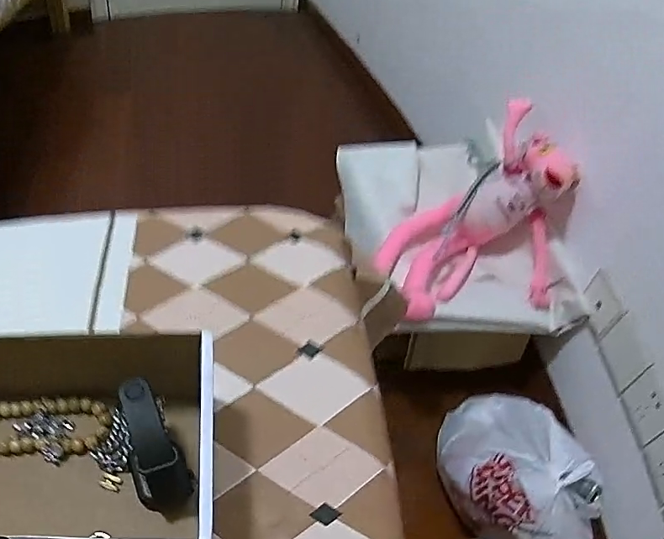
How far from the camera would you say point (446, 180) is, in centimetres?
98.2
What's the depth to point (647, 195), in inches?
25.1
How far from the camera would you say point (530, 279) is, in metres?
0.842
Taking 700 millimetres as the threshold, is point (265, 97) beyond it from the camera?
Yes.
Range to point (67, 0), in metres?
1.935
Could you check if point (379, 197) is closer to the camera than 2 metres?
Yes.
